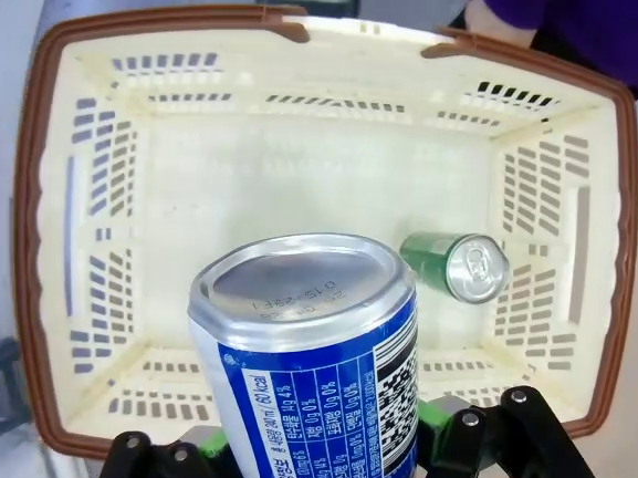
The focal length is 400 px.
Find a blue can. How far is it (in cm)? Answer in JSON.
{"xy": [310, 374], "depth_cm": 8.3}
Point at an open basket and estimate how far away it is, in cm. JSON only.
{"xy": [31, 218], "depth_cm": 17.0}
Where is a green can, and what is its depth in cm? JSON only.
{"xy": [459, 263], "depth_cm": 27.8}
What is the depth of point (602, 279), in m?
0.24
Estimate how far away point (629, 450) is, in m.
0.51
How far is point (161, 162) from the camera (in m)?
0.36
